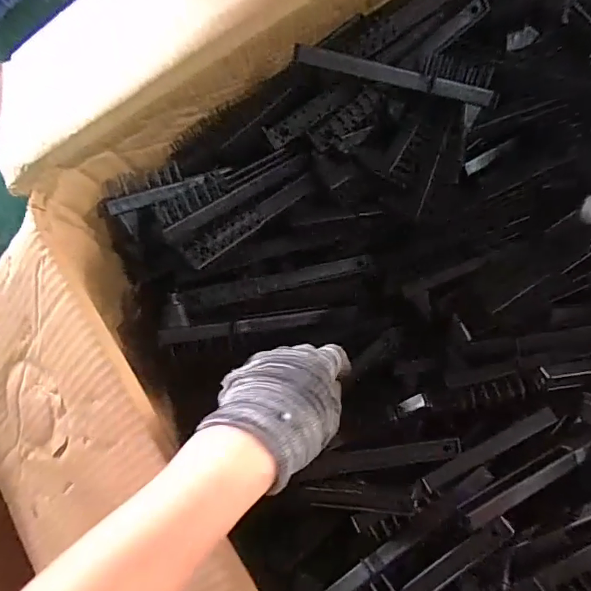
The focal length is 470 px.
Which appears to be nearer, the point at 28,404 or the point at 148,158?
the point at 28,404

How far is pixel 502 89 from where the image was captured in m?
0.422

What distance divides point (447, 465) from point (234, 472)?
7.48 inches

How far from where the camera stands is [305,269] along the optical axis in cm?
44.4

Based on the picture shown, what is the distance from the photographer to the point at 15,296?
37.8 centimetres

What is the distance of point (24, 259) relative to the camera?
362 mm

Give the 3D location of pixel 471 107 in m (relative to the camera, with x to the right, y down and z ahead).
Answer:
(0.157, -0.165, 0.422)

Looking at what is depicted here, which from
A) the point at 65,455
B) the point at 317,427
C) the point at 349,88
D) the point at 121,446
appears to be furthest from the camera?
the point at 349,88

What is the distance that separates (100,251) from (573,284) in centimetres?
41.7

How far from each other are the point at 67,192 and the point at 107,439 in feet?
0.663

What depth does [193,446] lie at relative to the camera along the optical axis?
255 mm

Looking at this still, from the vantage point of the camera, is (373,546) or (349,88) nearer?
(373,546)

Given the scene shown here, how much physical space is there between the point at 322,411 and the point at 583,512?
22.2 cm

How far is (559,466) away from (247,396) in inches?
9.61

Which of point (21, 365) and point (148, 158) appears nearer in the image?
point (21, 365)

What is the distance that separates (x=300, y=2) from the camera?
37.1 cm

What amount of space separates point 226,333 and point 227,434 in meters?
0.161

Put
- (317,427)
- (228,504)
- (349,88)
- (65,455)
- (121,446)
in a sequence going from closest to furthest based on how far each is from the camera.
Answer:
1. (228,504)
2. (317,427)
3. (121,446)
4. (65,455)
5. (349,88)

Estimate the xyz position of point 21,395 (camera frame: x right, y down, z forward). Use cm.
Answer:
(-22.6, 8.4, 39.0)

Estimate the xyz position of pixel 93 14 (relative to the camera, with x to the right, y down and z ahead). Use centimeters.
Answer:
(-19.8, -27.6, 49.2)

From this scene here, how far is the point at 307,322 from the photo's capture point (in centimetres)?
43.9

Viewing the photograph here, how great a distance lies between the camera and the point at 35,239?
35.4 centimetres

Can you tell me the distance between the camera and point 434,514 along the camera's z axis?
1.128 feet
